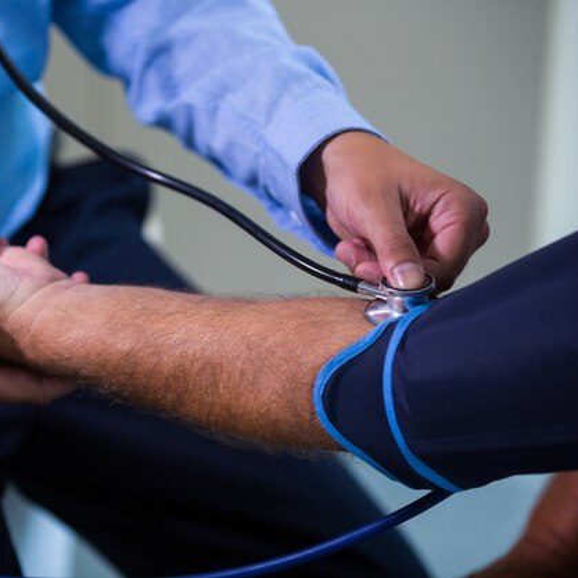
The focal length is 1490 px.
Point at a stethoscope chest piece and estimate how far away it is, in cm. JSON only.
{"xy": [397, 300], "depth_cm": 99.3}
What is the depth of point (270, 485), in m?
1.349
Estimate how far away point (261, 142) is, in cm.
124.2
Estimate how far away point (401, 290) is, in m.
0.995
